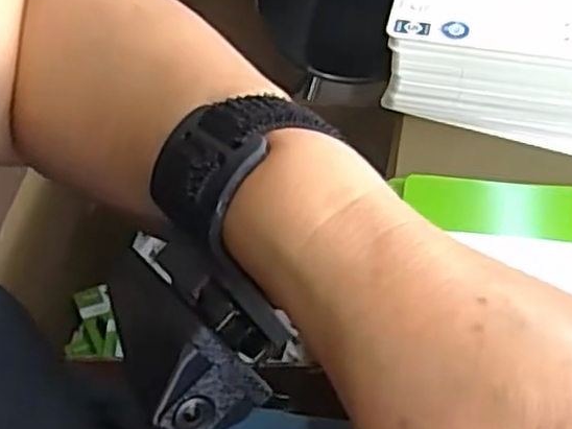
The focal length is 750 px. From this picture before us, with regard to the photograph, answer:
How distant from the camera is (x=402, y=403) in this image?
0.516 feet

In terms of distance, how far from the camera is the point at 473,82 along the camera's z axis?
1.190ft

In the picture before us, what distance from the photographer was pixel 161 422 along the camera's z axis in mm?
199

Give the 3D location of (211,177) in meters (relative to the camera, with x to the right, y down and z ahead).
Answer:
(-0.019, -0.009, 0.199)

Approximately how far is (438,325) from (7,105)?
0.667 feet

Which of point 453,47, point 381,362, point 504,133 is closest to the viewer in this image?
point 381,362

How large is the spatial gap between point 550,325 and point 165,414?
102 mm

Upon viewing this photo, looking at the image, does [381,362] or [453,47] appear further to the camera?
[453,47]

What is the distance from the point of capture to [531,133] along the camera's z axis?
37.7 centimetres

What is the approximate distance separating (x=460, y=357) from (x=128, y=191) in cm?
13.1

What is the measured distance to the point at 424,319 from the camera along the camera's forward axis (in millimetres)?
157

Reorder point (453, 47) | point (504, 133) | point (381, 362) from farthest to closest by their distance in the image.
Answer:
point (504, 133) > point (453, 47) > point (381, 362)

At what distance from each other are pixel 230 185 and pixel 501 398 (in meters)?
0.09

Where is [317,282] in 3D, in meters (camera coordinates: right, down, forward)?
(0.008, 0.016, 0.172)

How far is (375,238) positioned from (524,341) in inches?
1.65

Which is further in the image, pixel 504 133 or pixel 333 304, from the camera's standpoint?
pixel 504 133

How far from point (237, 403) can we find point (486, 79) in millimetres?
221

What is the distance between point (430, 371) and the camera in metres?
0.15

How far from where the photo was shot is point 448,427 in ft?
0.50

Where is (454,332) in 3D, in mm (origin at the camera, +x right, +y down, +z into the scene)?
(35, 25, 154)

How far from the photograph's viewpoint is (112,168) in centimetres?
24.4

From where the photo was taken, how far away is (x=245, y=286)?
0.702 feet
